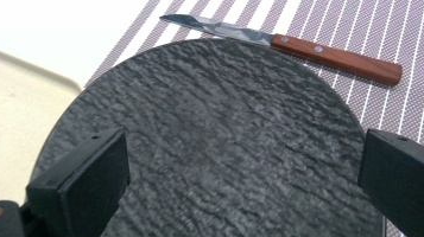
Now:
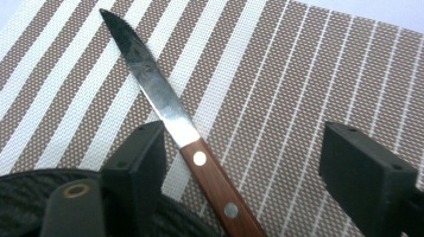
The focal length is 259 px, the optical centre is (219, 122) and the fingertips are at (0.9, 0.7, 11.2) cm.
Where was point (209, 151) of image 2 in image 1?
[288, 36]
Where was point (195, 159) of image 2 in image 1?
[282, 40]
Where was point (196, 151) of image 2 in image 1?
[281, 37]
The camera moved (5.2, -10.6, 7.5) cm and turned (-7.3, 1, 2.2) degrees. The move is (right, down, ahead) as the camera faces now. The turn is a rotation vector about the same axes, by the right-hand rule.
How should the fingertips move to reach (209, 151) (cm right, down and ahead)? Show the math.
Same point in image 1: (288, 36)
Lens distortion: small
Corrected for the turn = (288, 36) rotated by (7.3, -1, -2.2) degrees = (283, -5)
Disparity in y = -5 - 151 = -156 px
Pixels from centre = -5 - 122 = -127 px
Depth = (focal length × move down - pixels from centre × move ahead) / disparity = (259 × (-10.6) - (-127) × 7.5) / (-156) = (-2745.4 - (-952.5)) / (-156) = -1792.9 / (-156) = 11.5 cm
Right of the camera = (x - centre x) × depth / focal length = (209 - 219) × 11.5 / 259 = -0.4 cm
Down from the camera = (y - centre y) × depth / focal length = (151 - 122) × 11.5 / 259 = 1.3 cm
From the fingertips = (right, down, depth) - fingertips = (-0.4, 1.3, 11.5) - (0.9, 0.7, 11.2) = (-1.3, 0.6, 0.3) cm
If I closed now, would that point be between the fingertips? yes
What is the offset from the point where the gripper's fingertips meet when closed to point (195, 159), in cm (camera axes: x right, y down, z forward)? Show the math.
Same point in image 1: (282, 40)
Lens distortion: small
Corrected for the turn = (282, 40) rotated by (7.3, -1, -2.2) degrees = (276, 0)
Disparity in y = 0 - 159 = -159 px
Pixels from centre = 0 - 122 = -122 px
Depth = (focal length × move down - pixels from centre × move ahead) / disparity = (259 × (-10.6) - (-122) × 7.5) / (-159) = (-2745.4 - (-915)) / (-159) = -1830.4 / (-159) = 11.5 cm
Right of the camera = (x - centre x) × depth / focal length = (195 - 219) × 11.5 / 259 = -1.1 cm
Down from the camera = (y - centre y) × depth / focal length = (159 - 122) × 11.5 / 259 = 1.6 cm
From the fingertips = (right, down, depth) - fingertips = (-1.1, 1.6, 11.5) - (0.9, 0.7, 11.2) = (-2.0, 0.9, 0.3) cm
If I closed now, would that point be between the fingertips? maybe
